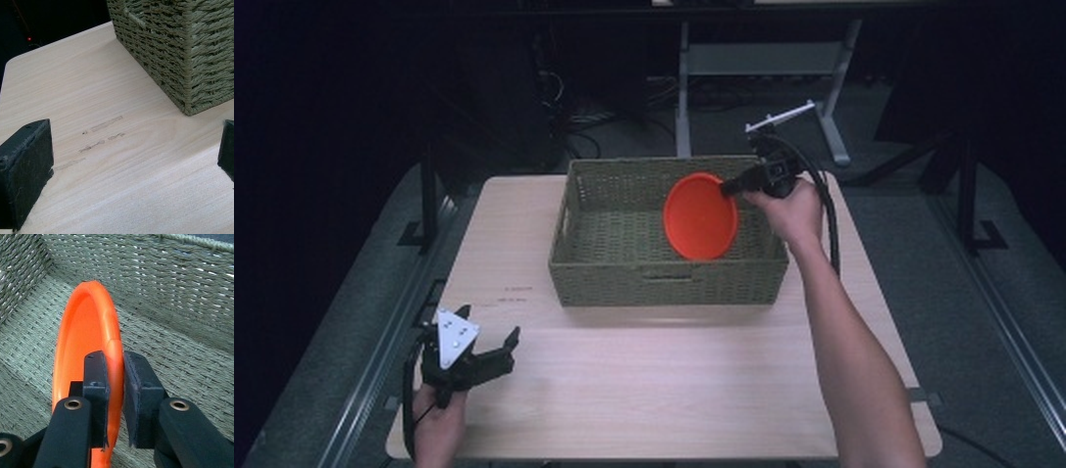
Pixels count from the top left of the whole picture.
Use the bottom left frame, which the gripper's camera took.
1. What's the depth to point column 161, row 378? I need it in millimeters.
It's 280 millimeters away.
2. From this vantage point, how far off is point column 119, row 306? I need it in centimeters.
Roughly 33.6 centimeters.
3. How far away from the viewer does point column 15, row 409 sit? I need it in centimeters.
29.6 centimeters from the camera.
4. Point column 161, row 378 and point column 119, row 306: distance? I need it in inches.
Somewhere around 5.0 inches.
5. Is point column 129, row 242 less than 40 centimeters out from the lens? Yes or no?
Yes.
